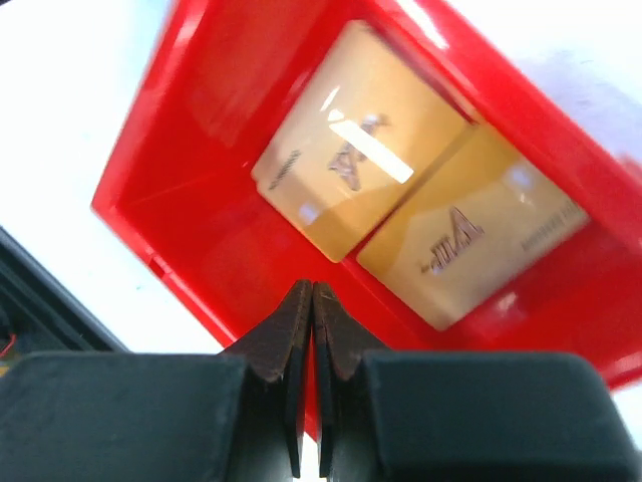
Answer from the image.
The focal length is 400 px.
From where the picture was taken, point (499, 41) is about 13.8 cm away.
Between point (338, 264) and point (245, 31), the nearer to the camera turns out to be point (245, 31).
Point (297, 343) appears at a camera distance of 8.6 cm.
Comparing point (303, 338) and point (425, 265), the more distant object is point (425, 265).
